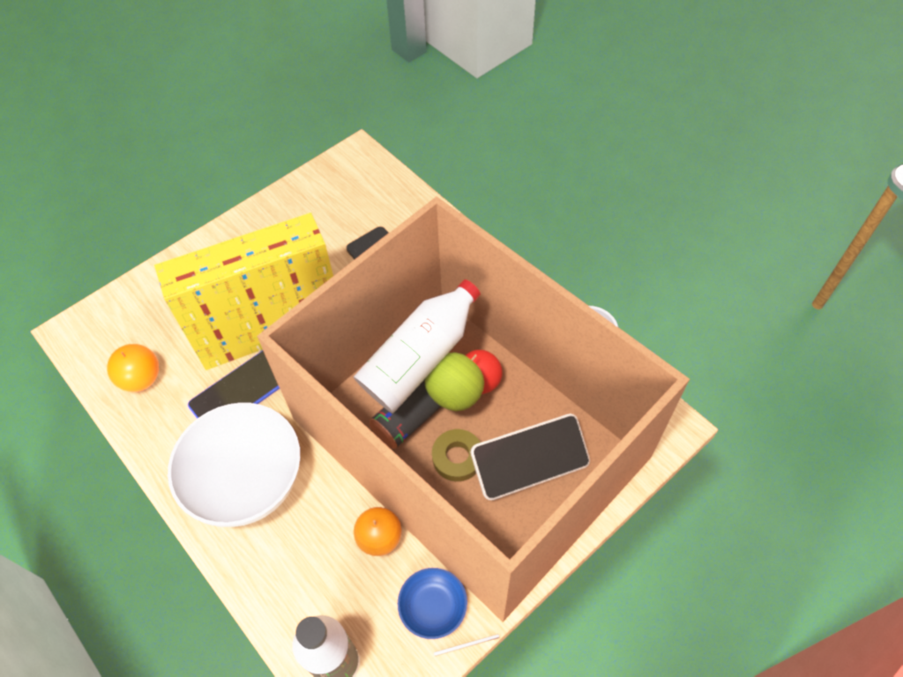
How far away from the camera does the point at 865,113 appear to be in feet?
7.715

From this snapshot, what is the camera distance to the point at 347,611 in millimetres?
968

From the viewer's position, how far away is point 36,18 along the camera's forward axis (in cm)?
267.9

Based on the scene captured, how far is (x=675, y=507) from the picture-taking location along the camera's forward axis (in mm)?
1719

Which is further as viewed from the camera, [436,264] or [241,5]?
[241,5]

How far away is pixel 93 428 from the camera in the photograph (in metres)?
1.851

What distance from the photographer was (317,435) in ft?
3.460

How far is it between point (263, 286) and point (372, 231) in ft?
0.900

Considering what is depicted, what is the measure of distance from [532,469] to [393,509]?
0.619 ft

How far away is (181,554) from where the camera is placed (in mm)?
1688

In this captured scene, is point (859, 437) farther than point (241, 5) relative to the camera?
No

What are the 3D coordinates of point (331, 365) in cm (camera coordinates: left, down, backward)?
(16.5, 3.7, -107.8)

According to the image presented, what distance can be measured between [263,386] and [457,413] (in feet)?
0.926

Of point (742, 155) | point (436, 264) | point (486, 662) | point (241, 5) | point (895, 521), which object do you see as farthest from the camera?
point (241, 5)

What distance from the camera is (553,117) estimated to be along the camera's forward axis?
7.778ft

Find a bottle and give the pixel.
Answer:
(324, 648)

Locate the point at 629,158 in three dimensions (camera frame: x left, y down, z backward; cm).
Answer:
(-51.5, -52.3, -227.5)

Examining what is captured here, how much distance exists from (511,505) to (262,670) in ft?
2.709
